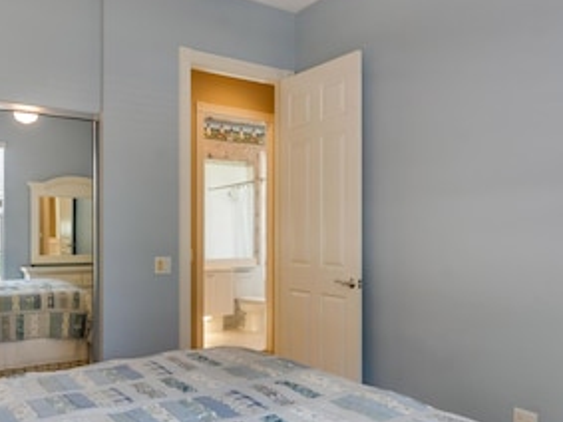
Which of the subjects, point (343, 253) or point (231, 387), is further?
point (343, 253)

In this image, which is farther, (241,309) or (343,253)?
(241,309)

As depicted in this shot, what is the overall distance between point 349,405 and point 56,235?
2091 millimetres

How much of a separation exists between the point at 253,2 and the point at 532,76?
1981mm

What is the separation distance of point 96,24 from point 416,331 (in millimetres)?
2583

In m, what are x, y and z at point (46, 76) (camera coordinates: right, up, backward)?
(-1.35, 0.76, -2.87)

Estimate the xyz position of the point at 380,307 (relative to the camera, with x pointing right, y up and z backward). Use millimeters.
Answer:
(583, -589, -3075)

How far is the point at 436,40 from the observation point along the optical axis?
2.85 m

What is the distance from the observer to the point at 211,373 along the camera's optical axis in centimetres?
179

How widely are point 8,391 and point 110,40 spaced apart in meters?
2.19

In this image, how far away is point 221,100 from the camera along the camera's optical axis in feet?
14.4

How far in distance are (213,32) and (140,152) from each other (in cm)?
97

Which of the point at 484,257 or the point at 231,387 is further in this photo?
the point at 484,257

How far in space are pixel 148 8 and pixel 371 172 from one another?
5.58 ft

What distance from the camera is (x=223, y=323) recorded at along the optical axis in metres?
6.22

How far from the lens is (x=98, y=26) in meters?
3.06

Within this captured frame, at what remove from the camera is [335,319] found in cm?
318

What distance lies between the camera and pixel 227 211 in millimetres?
6365

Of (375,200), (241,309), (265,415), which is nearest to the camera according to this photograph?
(265,415)

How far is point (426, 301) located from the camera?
283cm

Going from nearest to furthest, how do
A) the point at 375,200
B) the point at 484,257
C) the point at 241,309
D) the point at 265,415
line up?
the point at 265,415
the point at 484,257
the point at 375,200
the point at 241,309

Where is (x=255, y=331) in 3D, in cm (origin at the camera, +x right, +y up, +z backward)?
(-33, -146, -602)

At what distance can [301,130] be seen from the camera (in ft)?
11.6
